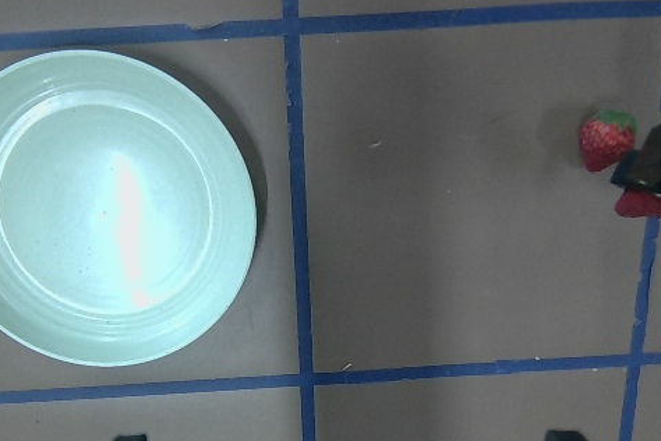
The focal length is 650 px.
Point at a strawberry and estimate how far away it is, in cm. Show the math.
Location: (608, 134)
Opposite edges: (607, 110), (607, 166)
Apparent size = 166 − 110 = 56 px
Actual size ≈ 3.4 cm
Depth = focal length × actual size / apparent size = 650 × 3.4 / 56 = 39.5 cm
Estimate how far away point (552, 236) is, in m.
0.441
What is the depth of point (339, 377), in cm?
46.9
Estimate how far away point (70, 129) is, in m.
0.403
